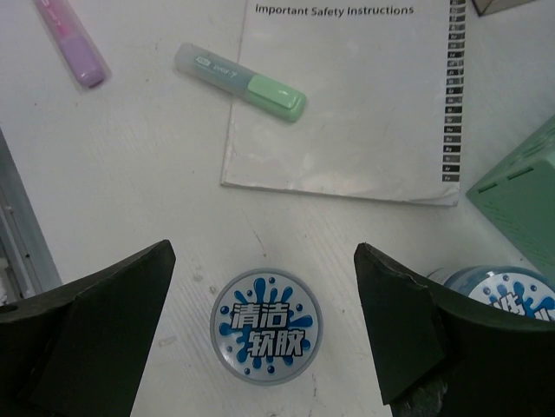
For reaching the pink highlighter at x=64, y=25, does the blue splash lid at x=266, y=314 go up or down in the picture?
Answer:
up
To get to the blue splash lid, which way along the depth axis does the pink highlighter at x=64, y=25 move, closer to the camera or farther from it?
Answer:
closer
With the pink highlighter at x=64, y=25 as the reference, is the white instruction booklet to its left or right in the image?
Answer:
right
